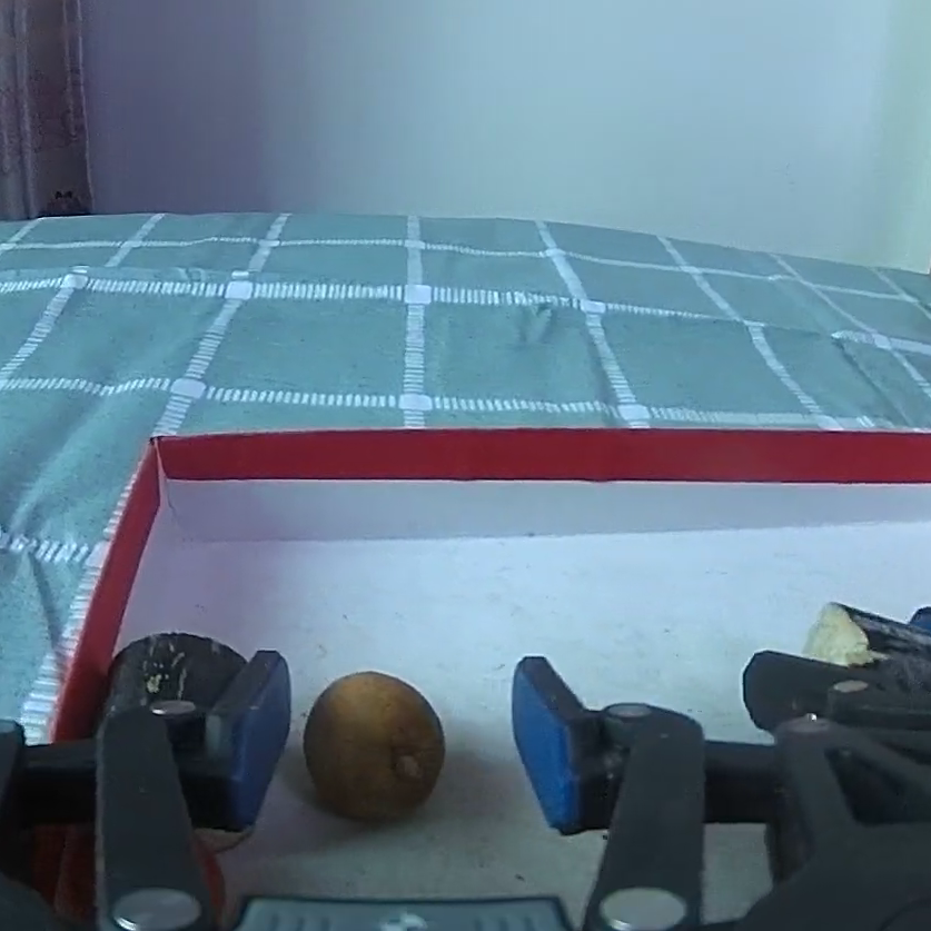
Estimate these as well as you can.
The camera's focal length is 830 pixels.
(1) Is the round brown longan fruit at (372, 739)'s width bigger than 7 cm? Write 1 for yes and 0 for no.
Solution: 0
